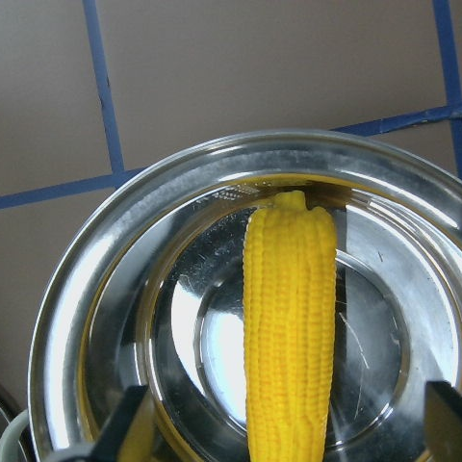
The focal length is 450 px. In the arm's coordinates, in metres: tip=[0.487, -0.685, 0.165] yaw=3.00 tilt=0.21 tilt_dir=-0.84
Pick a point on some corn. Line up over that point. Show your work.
Corn: pixel (290, 245)
Where the gripper would land: (298, 350)
Gap right in the picture ≈ -0.002 m
Gap up in the picture ≈ 0.052 m
Picture right, in the arm's axes = (cos(yaw), sin(yaw)) = (cos(3.00), sin(3.00)) = (-0.990, 0.141)
Picture up, in the arm's axes = (-sin(yaw), cos(yaw)) = (-0.141, -0.990)
Move = gap right · picture right + gap up · picture up = -0.002 · (-0.990, 0.141) + 0.052 · (-0.141, -0.990) = (-0.005, -0.052) m
New position = tip + move = (0.487, -0.685) + (-0.005, -0.052) = (0.482, -0.737) m
Length of the move = √((-0.005)² + (-0.052)²) = 0.052 m
Already lined up (within 0.02 m)? 0.052 ≥ 0.02, so no
